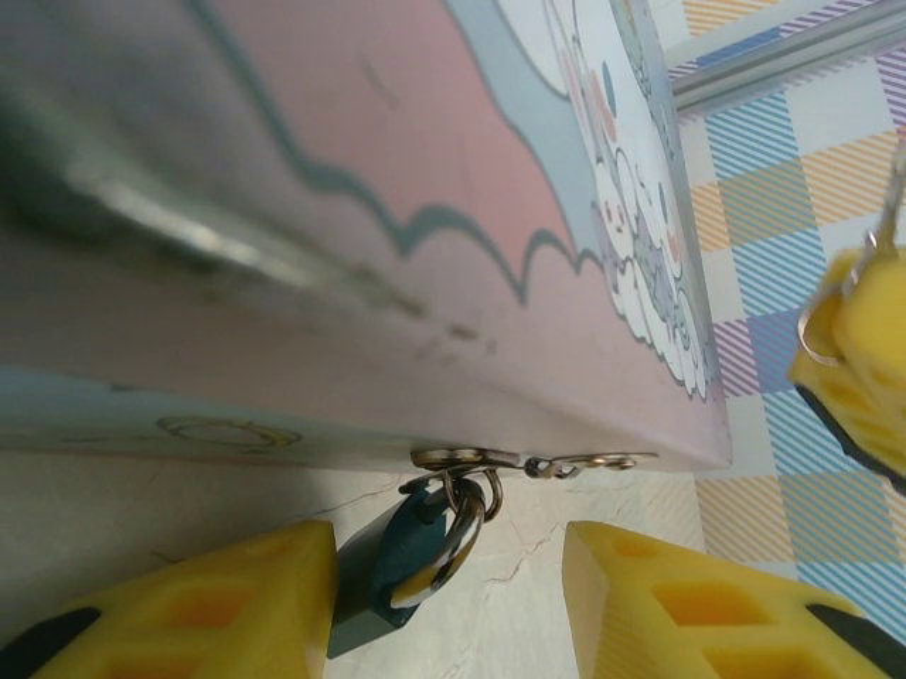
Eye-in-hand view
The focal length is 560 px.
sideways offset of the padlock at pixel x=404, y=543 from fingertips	Left by 0.3 inches.
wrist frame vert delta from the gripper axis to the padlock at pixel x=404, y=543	Up by 0.2 inches.
